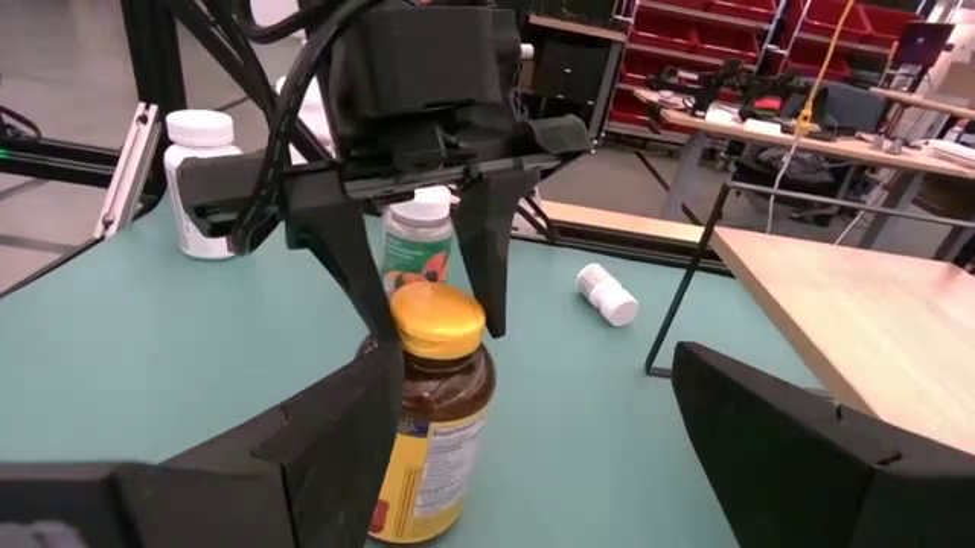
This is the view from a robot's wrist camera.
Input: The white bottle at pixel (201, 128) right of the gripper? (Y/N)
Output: N
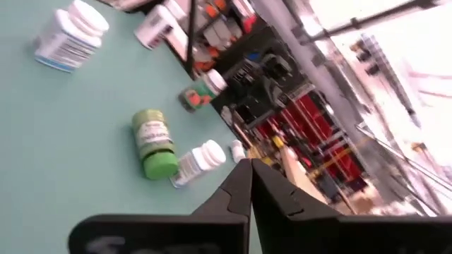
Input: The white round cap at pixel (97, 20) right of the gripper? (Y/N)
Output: N
